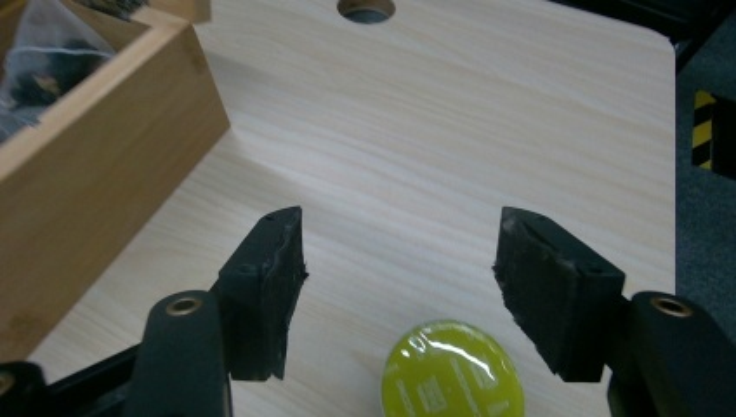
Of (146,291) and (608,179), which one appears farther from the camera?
(608,179)

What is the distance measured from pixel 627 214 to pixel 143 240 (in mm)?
277

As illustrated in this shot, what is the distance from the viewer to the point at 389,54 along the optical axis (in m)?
0.291

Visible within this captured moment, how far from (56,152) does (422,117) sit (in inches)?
7.83

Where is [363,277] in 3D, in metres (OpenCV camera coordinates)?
(-0.002, 0.036, 0.196)

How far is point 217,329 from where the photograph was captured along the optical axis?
2.37 inches

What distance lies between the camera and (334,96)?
26.5cm

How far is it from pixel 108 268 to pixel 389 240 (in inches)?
5.78

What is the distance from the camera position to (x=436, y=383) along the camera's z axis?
5.45 inches

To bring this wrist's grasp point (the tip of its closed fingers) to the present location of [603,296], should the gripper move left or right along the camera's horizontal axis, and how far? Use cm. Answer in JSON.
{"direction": "right", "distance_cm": 3.2}

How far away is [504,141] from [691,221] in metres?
1.297

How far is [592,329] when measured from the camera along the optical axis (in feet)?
0.217

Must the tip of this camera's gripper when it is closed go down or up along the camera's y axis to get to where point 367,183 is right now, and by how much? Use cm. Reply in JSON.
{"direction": "up", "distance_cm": 2.1}

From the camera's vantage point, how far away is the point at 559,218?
0.220m

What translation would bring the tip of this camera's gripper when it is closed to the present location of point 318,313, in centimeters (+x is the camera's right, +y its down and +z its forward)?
(-3.3, 4.5, 7.3)

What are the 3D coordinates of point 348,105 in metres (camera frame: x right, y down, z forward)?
(-0.013, -0.071, 0.261)

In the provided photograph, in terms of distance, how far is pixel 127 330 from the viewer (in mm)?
178

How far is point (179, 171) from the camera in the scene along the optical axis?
21.6 centimetres

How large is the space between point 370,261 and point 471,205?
0.227 ft

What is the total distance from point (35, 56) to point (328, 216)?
0.154 metres

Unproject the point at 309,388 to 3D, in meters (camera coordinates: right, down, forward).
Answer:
(-0.026, 0.080, 0.167)

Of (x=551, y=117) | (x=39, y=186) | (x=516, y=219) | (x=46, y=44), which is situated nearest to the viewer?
(x=516, y=219)

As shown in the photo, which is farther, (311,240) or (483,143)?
(483,143)

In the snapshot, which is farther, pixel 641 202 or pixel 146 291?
pixel 641 202

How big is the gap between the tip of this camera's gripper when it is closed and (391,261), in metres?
0.091

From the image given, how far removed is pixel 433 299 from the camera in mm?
191

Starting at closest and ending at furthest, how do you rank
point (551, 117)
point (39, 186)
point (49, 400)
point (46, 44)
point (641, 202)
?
point (49, 400) < point (39, 186) < point (46, 44) < point (641, 202) < point (551, 117)
